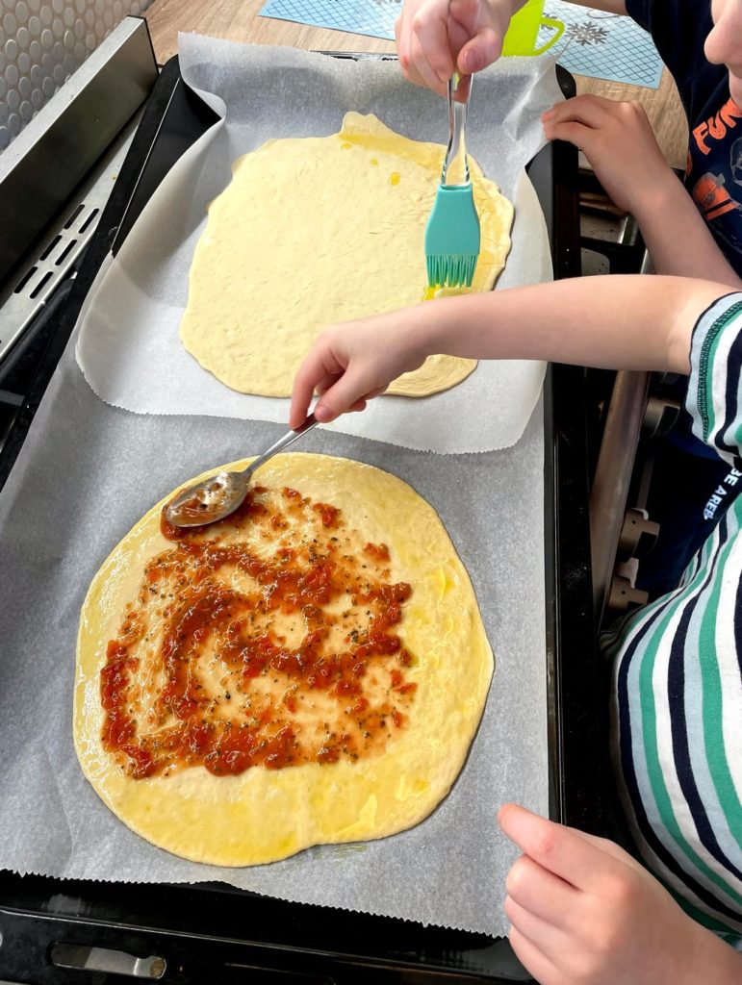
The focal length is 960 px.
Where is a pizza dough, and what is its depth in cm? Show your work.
Pixel: (390, 680)
Edges: (91, 783), (458, 562)
Span in pixels = √((458 − 91)² + (783 − 562)²) = 428 px
True span ≈ 24.7 cm
Distance = focal length × true span ÷ span in pixels = 960 × 24.7 ÷ 428 = 55.4 cm
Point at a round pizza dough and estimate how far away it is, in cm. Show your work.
Pixel: (307, 786)
Edges: (136, 830), (461, 565)
Span in pixels = √((461 − 136)² + (830 − 565)²) = 419 px
True span ≈ 23.5 cm
Distance = focal length × true span ÷ span in pixels = 960 × 23.5 ÷ 419 = 53.8 cm
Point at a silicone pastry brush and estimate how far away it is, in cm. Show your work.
Pixel: (454, 203)
Edges: (450, 286), (458, 75)
Span in pixels = √((458 − 450)² + (286 − 75)²) = 211 px
True span ≈ 14.4 cm
Distance = focal length × true span ÷ span in pixels = 960 × 14.4 ÷ 211 = 65.5 cm
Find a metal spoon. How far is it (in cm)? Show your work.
Pixel: (223, 489)
Edges: (172, 524), (317, 421)
Span in pixels = √((317 − 172)² + (524 − 421)²) = 178 px
True span ≈ 11.1 cm
Distance = focal length × true span ÷ span in pixels = 960 × 11.1 ÷ 178 = 59.9 cm
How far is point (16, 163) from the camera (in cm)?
65.9
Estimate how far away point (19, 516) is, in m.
0.575
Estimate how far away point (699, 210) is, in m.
0.656
